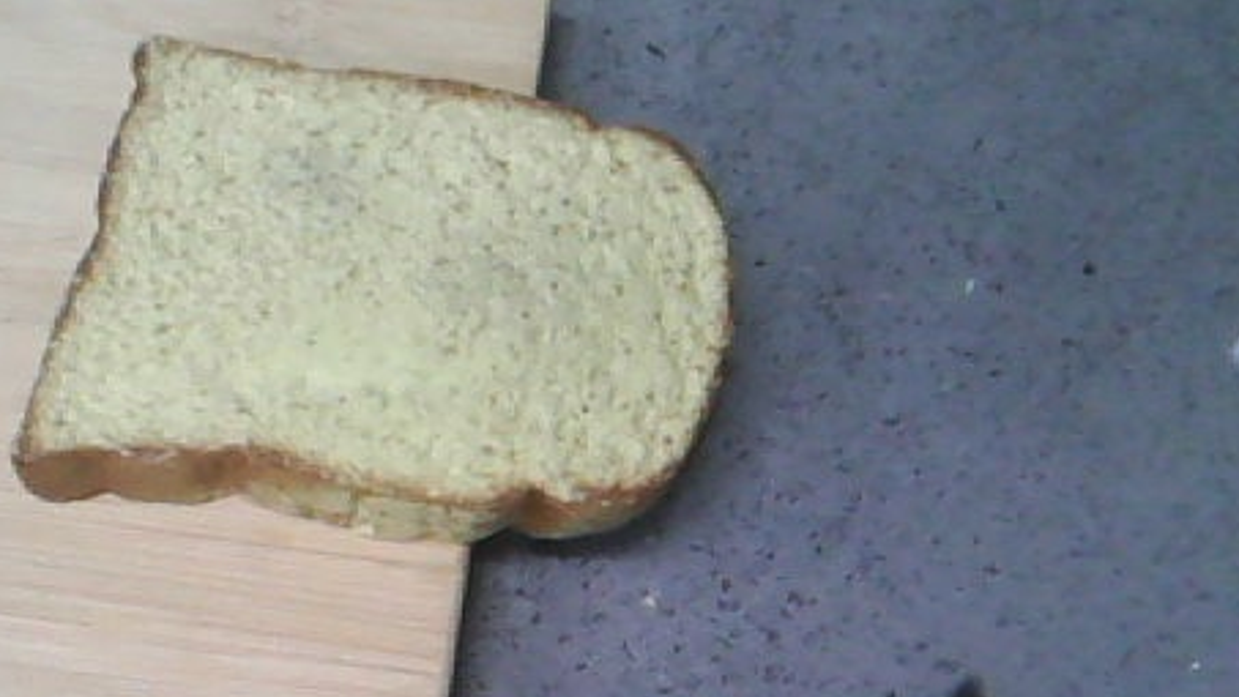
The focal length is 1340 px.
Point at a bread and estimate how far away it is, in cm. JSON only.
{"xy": [389, 304], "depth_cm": 28.9}
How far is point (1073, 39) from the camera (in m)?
0.379
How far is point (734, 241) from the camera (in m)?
0.342
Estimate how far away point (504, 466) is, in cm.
27.2
